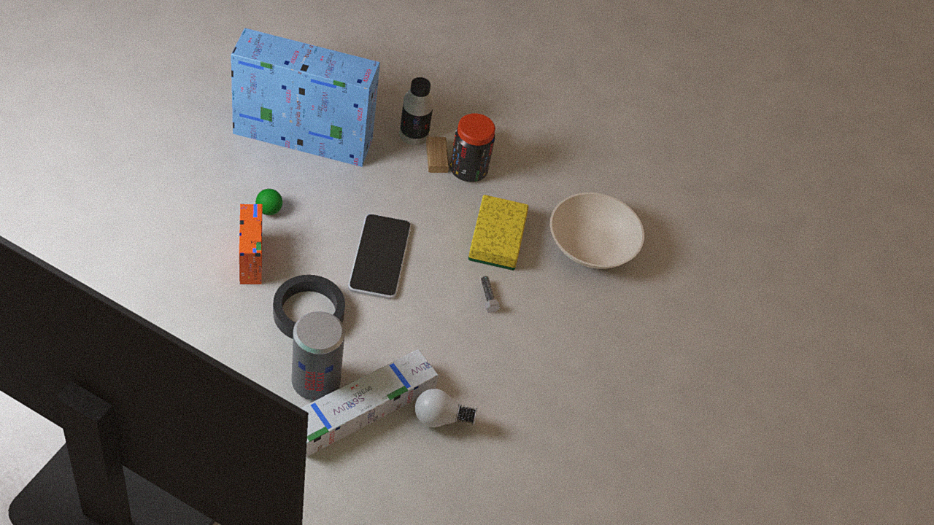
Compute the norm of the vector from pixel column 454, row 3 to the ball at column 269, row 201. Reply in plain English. About 0.59m.
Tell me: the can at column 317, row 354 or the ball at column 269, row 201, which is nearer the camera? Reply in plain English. Going with the can.
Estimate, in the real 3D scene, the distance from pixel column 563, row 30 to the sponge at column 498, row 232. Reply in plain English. Roughly 0.51m in a straight line.
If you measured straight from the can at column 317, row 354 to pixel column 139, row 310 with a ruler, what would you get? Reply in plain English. Estimated: 0.31m.
